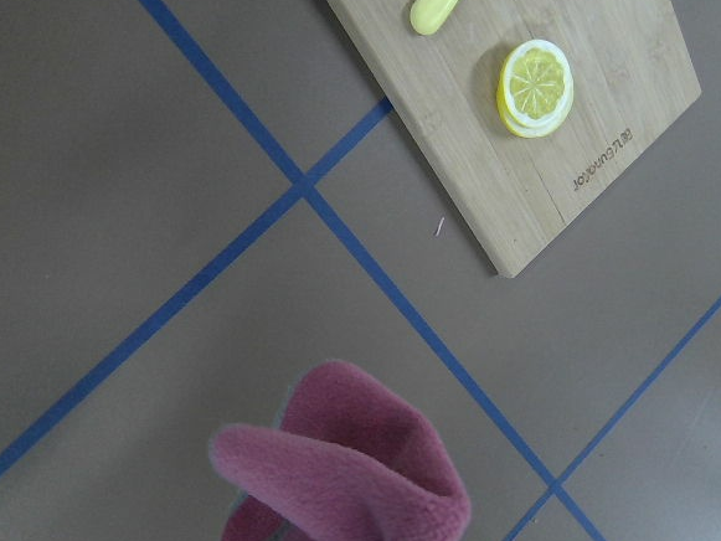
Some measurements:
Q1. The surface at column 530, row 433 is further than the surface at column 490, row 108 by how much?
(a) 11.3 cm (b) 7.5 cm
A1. (a) 11.3 cm

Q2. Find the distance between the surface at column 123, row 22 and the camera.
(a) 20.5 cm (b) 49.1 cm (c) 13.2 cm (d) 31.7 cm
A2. (d) 31.7 cm

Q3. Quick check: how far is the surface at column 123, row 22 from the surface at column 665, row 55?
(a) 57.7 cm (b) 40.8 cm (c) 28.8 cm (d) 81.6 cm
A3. (b) 40.8 cm

